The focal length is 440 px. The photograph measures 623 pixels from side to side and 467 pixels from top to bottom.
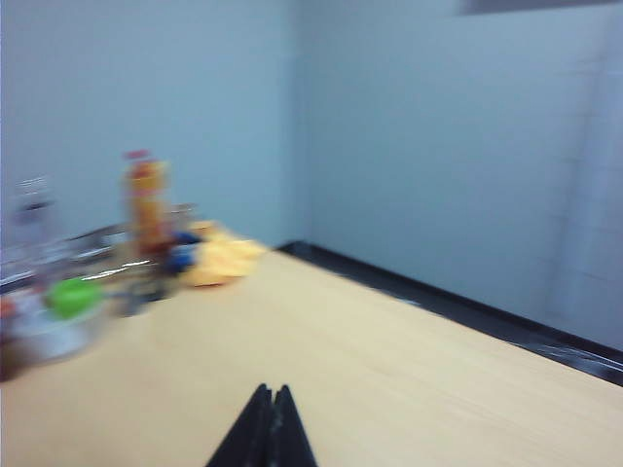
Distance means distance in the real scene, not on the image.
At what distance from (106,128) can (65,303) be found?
1271mm

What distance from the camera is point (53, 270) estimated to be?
0.956m

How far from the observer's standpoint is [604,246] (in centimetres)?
179.7

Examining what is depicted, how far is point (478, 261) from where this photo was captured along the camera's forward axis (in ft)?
7.223

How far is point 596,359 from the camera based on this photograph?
1875 millimetres

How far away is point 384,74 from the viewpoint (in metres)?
2.224

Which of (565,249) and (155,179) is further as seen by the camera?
(565,249)

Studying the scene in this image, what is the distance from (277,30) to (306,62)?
0.243m

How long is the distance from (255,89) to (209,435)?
2.097 m

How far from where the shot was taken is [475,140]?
2.014m

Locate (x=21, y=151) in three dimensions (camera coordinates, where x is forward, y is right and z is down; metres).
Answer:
(1.627, -1.081, -0.296)

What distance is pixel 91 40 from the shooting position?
1701 millimetres

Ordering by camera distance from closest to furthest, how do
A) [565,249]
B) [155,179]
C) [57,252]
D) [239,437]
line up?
[239,437] → [155,179] → [57,252] → [565,249]

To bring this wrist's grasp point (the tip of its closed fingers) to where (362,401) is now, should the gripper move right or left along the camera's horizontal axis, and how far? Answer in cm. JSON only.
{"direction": "right", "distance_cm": 7.5}

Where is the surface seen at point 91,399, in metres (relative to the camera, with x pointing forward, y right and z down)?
(0.674, -0.342, 0.253)

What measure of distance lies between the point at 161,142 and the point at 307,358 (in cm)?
162.1

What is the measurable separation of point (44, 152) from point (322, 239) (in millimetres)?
1691

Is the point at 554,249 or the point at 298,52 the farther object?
the point at 298,52

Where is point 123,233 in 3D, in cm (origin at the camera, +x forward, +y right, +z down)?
(118.6, -51.7, 0.5)

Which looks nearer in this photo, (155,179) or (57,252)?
(155,179)

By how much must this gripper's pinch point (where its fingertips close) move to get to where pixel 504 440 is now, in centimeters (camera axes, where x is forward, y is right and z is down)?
(47.1, 24.8, 22.8)

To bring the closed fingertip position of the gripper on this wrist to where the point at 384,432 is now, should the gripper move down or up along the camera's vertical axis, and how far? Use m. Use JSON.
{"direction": "down", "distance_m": 0.227}

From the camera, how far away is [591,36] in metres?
1.585

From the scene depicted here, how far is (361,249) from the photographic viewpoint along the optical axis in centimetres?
272.6

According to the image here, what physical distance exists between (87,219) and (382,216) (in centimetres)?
149.5

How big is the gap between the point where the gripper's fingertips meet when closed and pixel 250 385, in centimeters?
62.5

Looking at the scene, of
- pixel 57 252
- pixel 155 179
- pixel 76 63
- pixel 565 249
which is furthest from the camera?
pixel 565 249
